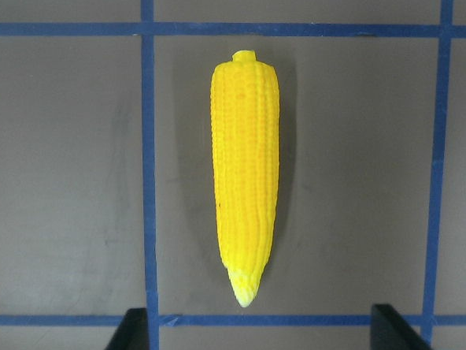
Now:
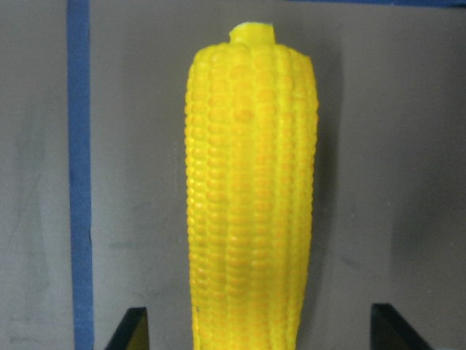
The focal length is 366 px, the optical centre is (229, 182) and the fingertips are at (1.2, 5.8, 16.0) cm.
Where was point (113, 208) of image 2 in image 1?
[168, 158]
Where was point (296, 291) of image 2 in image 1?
[271, 190]
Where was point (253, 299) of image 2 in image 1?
[249, 191]
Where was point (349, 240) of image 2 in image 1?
[305, 174]
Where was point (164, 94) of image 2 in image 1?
[196, 90]
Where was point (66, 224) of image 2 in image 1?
[140, 168]
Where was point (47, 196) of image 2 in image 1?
[129, 151]
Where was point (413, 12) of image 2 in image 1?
[334, 40]
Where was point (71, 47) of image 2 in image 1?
[143, 66]
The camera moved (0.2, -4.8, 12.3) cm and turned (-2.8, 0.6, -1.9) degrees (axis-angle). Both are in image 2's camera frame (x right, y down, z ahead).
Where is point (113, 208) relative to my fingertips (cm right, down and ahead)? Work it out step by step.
Same point in image 1: (168, 158)
Lens distortion: small
Without the rotation = (168, 158) rotated by (2.8, -0.6, 1.9) degrees = (165, 138)
Disparity in y = 138 − 208 = -70 px
Pixels from centre = 138 − 182 = -44 px
Depth = (focal length × move down − pixels from centre × move ahead) ÷ disparity = (366 × (-4.8) − (-44) × 12.3) ÷ (-70) = (-1756.8 − (-541.2)) ÷ (-70) = -1215.6 ÷ (-70) = 17.4 cm
Right of the camera = (x − centre x) × depth ÷ focal length = (113 − 229) × 17.4 ÷ 366 = -5.5 cm
Down from the camera = (y − centre y) × depth ÷ focal length = (208 − 182) × 17.4 ÷ 366 = 1.2 cm
Offset = (right, down, depth) − fingertips = (-5.5, 1.2, 17.4) − (1.2, 5.8, 16.0) = (-6.7, -4.6, 1.4) cm
Is that point where the fingertips would close? no
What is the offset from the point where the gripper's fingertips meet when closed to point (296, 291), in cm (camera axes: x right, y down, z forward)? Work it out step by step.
Same point in image 1: (271, 190)
Lens distortion: small
Without the rotation = (271, 190) rotated by (2.8, -0.6, 1.9) degrees = (267, 173)
Disparity in y = 173 − 291 = -118 px
Pixels from centre = 173 − 182 = -9 px
Depth = (focal length × move down − pixels from centre × move ahead) ÷ disparity = (366 × (-4.8) − (-9) × 12.3) ÷ (-118) = (-1756.8 − (-110.7)) ÷ (-118) = -1646.1 ÷ (-118) = 13.9 cm
Right of the camera = (x − centre x) × depth ÷ focal length = (296 − 229) × 13.9 ÷ 366 = 2.5 cm
Down from the camera = (y − centre y) × depth ÷ focal length = (291 − 182) × 13.9 ÷ 366 = 4.1 cm
Offset = (right, down, depth) − fingertips = (2.5, 4.1, 13.9) − (1.2, 5.8, 16.0) = (1.3, -1.7, -2.1) cm
Is that point where the fingertips would close? maybe
